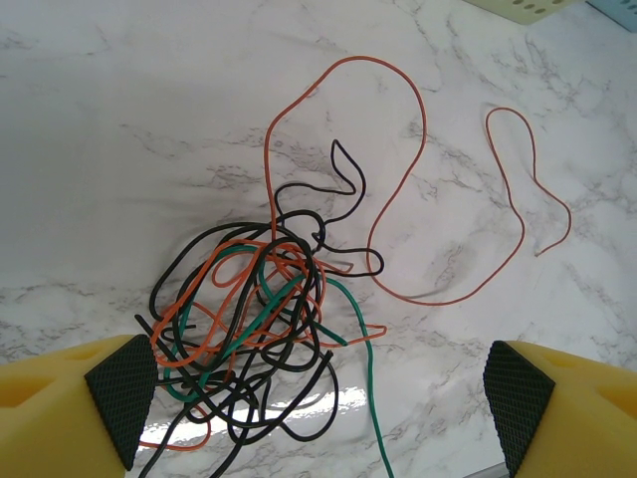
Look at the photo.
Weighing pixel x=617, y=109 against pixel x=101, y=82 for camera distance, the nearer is pixel x=101, y=82.
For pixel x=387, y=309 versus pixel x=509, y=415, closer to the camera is pixel x=509, y=415.
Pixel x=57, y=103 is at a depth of 0.185 m.
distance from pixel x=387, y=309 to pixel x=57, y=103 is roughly 0.223 m
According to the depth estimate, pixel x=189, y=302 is 0.192 m from the camera.
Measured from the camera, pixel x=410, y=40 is 0.293 m away.
